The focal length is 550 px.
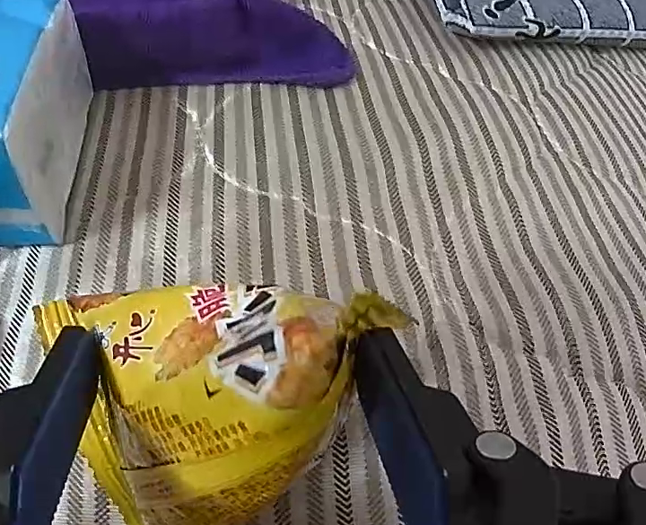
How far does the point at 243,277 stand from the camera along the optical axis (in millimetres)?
174

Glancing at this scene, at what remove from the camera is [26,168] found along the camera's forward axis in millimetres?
141

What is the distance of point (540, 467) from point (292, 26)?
0.665 ft

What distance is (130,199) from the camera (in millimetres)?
188

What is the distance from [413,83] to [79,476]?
0.21m

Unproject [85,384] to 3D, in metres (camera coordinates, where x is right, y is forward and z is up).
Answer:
(-0.044, 0.096, -0.024)

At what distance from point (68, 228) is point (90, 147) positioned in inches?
1.65

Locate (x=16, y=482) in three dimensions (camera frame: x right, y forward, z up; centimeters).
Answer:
(-4.2, 6.5, -3.3)

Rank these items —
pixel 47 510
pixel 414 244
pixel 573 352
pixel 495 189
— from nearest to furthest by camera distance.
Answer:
pixel 47 510 → pixel 573 352 → pixel 414 244 → pixel 495 189

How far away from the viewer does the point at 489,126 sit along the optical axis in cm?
22.7

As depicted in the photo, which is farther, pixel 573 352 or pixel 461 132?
pixel 461 132

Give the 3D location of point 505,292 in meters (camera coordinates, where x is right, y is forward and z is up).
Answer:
(0.062, 0.180, -0.011)

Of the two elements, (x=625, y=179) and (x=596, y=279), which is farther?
(x=625, y=179)

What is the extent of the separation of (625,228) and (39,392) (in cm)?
21.2

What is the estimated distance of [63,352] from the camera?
0.314 ft

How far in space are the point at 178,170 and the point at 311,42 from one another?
86mm

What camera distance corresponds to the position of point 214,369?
98mm

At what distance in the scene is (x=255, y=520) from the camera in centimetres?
13.1

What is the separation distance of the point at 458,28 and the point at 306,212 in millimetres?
151

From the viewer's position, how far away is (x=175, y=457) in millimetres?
98

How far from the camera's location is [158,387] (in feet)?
0.32

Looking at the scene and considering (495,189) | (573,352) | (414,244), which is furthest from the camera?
(495,189)

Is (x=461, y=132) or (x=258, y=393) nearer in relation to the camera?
(x=258, y=393)
